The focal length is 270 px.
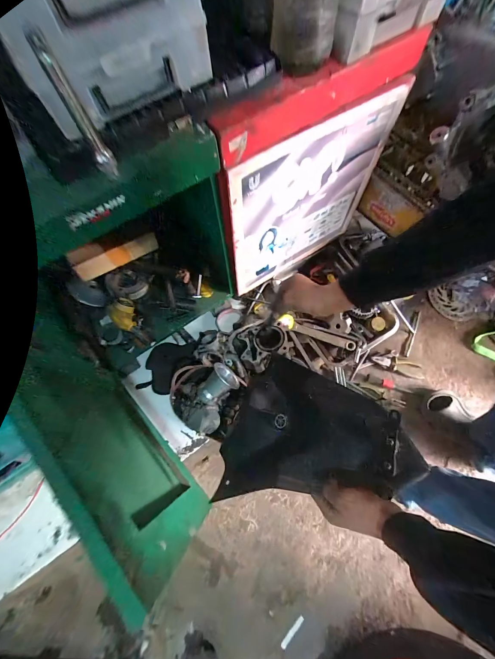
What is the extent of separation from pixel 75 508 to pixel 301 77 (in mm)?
568

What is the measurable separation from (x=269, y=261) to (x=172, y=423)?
1.647ft

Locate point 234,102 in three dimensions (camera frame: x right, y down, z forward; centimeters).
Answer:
(-1.6, -29.0, 35.8)

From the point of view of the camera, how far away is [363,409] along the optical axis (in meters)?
0.469

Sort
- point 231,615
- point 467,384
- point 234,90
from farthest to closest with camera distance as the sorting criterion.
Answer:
point 467,384 → point 231,615 → point 234,90

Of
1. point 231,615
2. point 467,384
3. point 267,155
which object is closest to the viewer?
point 267,155

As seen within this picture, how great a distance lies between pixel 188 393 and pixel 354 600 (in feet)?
2.226

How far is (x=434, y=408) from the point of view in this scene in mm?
801

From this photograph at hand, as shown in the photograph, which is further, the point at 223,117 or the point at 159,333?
the point at 159,333

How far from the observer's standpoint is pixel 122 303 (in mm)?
700

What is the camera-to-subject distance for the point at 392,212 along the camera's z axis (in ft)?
2.262

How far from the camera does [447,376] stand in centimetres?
86.0

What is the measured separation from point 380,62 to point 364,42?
0.072 meters

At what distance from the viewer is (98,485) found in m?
0.312

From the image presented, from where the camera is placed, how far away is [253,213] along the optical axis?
522 mm

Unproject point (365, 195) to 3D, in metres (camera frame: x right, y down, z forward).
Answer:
(0.316, -0.355, 0.731)

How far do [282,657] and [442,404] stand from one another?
777mm

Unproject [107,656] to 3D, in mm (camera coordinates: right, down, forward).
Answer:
(-344, 809, 651)

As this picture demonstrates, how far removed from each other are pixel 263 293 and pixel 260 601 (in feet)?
2.717

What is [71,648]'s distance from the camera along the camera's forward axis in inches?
25.71

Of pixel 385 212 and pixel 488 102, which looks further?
pixel 385 212

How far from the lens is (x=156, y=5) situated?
276 mm

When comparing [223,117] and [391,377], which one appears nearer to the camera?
[223,117]
